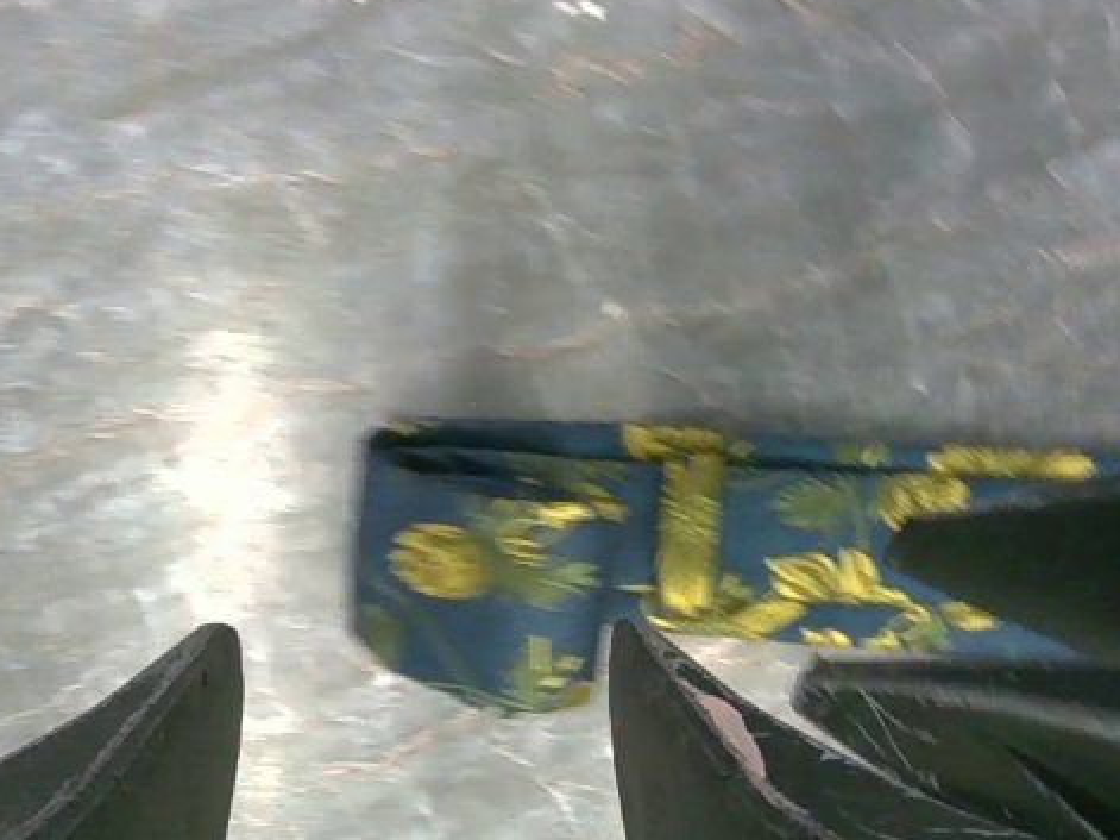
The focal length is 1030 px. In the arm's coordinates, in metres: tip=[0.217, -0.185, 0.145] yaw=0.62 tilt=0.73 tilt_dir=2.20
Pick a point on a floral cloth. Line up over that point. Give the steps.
Floral cloth: pixel (548, 527)
Spot straight below the gripper: (428, 545)
Gap right in the picture ≈ 0.025 m
Gap up in the picture ≈ 0.006 m
Picture right, in the arm's axes = (cos(yaw), sin(yaw)) = (cos(0.62), sin(0.62)) = (0.814, 0.581)
Picture up, in the arm's axes = (-sin(yaw), cos(yaw)) = (-0.581, 0.814)
Move = gap right * picture right + gap up * picture up = 0.025 * (0.814, 0.581) + 0.006 * (-0.581, 0.814) = (0.017, 0.019) m
Goal = tip + move = (0.217, -0.185) + (0.017, 0.019) = (0.234, -0.166) m
Length of the move = sqrt(0.017^2 + 0.019^2) = 0.025 m
Already lined up (within 0.02 m)? 0.025 >= 0.02, so no
